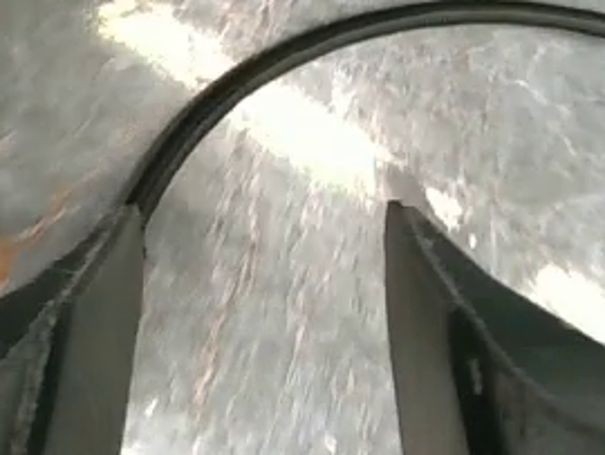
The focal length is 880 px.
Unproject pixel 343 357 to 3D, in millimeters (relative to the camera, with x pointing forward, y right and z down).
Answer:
(212, 10, 30)

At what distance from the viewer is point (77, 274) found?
113 mm

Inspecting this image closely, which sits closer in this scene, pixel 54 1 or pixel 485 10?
pixel 54 1

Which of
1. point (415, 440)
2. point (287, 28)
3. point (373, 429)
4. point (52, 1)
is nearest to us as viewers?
point (415, 440)

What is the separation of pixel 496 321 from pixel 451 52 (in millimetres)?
128

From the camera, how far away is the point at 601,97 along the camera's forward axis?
23.6 centimetres

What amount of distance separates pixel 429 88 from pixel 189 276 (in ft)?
0.242

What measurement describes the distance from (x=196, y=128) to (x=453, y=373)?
0.346 feet

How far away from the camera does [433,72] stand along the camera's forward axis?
21.4 centimetres

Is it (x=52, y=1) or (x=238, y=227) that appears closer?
(x=52, y=1)

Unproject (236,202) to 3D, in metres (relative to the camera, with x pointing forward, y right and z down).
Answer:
(0.196, -0.015, -0.006)

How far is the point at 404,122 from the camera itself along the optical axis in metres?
0.211

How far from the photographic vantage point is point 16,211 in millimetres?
176

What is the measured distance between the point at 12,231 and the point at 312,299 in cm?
6.9

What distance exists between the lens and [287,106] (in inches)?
7.81

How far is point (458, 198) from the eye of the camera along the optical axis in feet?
0.723

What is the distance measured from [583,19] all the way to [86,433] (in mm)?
176

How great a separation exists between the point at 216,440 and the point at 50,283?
0.100 metres

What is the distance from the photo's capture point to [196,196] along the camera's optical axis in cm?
19.2

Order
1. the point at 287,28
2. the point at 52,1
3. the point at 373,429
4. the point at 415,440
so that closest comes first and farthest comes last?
the point at 415,440, the point at 52,1, the point at 287,28, the point at 373,429

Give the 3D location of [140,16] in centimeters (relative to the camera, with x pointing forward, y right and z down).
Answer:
(18.2, -3.5, -4.5)

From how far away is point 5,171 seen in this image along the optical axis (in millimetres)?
175
